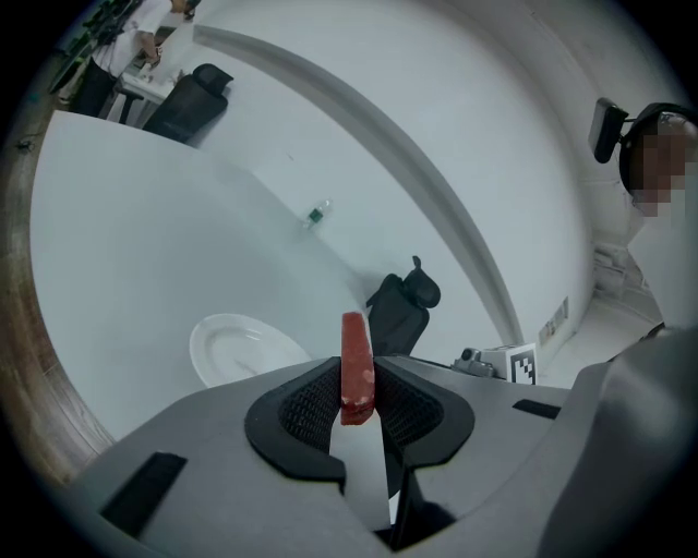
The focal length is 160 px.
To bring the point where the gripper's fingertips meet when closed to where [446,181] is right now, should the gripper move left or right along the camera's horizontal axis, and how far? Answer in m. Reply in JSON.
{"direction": "right", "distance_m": 0.477}

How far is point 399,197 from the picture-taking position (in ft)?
2.866

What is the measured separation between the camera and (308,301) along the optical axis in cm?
37.6

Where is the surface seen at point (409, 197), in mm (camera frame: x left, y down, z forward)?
(-334, -465, 873)

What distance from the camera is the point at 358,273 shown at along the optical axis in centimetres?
100.1

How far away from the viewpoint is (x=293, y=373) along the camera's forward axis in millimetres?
76

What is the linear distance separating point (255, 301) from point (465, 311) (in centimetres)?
133.5

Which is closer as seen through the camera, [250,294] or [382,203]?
[250,294]

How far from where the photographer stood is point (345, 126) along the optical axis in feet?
2.470

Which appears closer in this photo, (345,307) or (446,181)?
(345,307)

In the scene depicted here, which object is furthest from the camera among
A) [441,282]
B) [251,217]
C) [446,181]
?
[441,282]

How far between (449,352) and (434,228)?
1032mm

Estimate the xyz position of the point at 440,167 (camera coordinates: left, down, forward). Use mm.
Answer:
(-448, -564, 688)

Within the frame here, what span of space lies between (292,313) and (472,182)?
1047 mm

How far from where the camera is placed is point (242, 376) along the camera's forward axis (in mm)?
143

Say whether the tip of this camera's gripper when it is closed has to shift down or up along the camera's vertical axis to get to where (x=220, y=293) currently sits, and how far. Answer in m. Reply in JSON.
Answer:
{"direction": "up", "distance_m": 0.031}

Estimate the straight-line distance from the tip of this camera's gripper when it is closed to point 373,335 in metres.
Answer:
0.557

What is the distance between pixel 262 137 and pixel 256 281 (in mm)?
1057

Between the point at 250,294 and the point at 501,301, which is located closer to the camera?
the point at 250,294

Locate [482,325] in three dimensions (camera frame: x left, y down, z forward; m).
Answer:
(-1.086, 0.395, 1.135)

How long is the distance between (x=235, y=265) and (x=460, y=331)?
146.9 cm

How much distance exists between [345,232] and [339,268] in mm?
253

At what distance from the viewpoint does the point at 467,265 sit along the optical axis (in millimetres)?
990

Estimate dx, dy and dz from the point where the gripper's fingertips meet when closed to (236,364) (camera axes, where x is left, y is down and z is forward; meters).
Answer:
(0.135, 0.042, 0.037)

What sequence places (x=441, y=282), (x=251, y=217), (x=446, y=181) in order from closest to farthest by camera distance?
(x=251, y=217) → (x=446, y=181) → (x=441, y=282)

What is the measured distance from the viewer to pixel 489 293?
1.054m

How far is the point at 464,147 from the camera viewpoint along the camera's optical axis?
64.7 cm
